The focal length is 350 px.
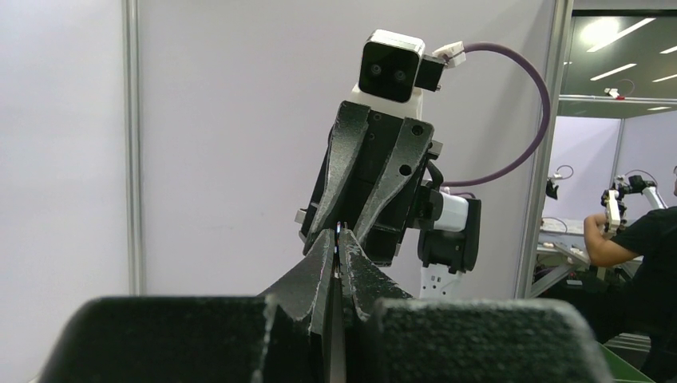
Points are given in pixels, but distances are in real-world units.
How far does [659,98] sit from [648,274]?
1.557 m

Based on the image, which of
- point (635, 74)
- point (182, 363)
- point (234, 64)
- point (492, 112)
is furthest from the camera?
point (635, 74)

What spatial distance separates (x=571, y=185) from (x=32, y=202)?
133.24 inches

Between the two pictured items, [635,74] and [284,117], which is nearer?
[284,117]

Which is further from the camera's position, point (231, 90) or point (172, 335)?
point (231, 90)

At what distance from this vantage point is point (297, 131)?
2.725 ft

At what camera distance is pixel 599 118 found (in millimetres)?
2843

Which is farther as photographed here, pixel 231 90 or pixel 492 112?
pixel 231 90

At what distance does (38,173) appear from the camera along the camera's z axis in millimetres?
659

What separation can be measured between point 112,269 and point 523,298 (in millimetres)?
1002

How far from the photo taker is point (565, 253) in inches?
75.16

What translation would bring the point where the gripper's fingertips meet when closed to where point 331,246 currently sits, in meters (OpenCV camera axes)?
(-0.002, 0.000, -0.029)

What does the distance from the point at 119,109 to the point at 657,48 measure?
3.114 metres

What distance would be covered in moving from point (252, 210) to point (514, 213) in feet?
2.041

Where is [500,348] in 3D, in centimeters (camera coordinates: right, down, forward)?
(1.4, 1.4, 3.1)

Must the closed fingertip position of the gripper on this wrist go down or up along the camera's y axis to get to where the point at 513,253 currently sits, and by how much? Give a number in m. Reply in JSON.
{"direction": "down", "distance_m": 0.116}

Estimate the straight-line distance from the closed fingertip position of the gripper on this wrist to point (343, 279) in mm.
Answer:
57

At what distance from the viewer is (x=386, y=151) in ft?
0.807

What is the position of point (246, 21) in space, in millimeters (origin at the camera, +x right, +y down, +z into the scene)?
(-228, -409, 808)

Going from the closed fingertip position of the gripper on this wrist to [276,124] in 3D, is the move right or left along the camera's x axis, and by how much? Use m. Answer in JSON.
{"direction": "left", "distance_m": 0.159}

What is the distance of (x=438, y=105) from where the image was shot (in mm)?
761

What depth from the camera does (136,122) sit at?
865 millimetres

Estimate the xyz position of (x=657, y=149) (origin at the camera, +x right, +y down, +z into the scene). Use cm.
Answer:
(258.0, -37.2, 280.3)

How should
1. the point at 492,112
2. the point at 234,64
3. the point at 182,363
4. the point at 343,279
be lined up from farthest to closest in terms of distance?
the point at 234,64 → the point at 492,112 → the point at 343,279 → the point at 182,363

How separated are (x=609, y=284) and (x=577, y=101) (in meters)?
1.294

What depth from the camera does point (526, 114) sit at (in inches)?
29.20

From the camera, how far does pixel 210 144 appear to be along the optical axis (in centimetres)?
86.1
